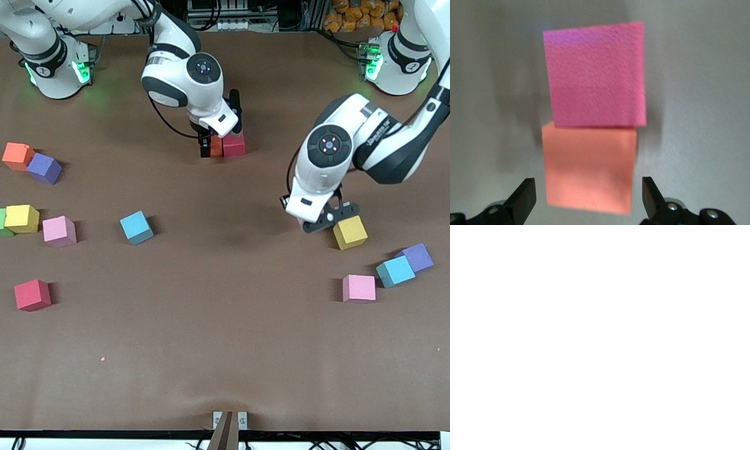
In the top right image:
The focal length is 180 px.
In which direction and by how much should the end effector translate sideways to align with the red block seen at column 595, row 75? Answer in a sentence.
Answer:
The TCP must translate sideways to align with the red block seen at column 595, row 75, by 0.7 cm to the right.
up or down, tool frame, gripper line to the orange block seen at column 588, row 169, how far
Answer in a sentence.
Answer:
In the tool frame, the up-or-down offset from the tool line to the orange block seen at column 588, row 169 is 2.3 cm up.
